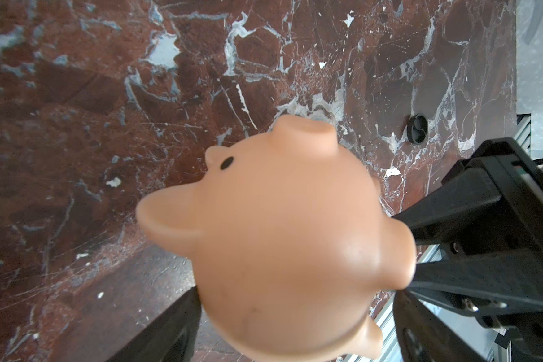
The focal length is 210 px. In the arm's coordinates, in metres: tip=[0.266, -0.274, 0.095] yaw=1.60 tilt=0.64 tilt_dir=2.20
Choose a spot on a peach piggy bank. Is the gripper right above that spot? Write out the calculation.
Peach piggy bank: pixel (288, 237)
Spot straight below the gripper: (296, 300)
Gap right in the picture ≈ -0.011 m
Gap up in the picture ≈ 0.034 m
Picture right, in the arm's axes = (cos(yaw), sin(yaw)) = (cos(1.60), sin(1.60)) = (-0.029, 1.000)
Picture up, in the arm's axes = (-sin(yaw), cos(yaw)) = (-1.000, -0.029)
Move = gap right × picture right + gap up × picture up = -0.011 × (-0.029, 1.000) + 0.034 × (-1.000, -0.029) = (-0.034, -0.012) m
Goal = tip + move = (0.266, -0.274) + (-0.034, -0.012) = (0.232, -0.286) m
Length of the move = √((-0.034)² + (-0.012)²) = 0.036 m
Lined up (within 0.02 m)? 0.036 ≥ 0.02, so no
